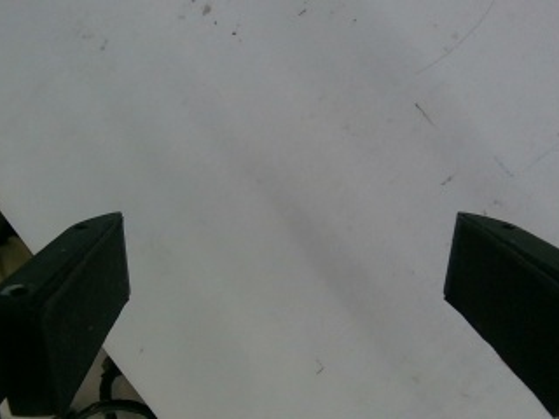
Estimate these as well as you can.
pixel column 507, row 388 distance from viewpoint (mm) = 216
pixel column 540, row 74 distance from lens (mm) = 214
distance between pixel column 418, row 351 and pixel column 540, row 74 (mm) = 165
